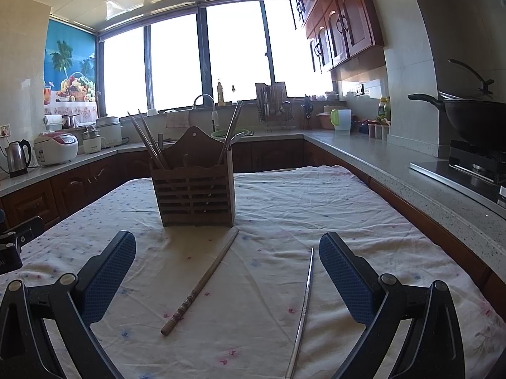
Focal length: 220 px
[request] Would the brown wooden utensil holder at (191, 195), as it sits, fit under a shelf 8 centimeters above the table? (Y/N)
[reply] N
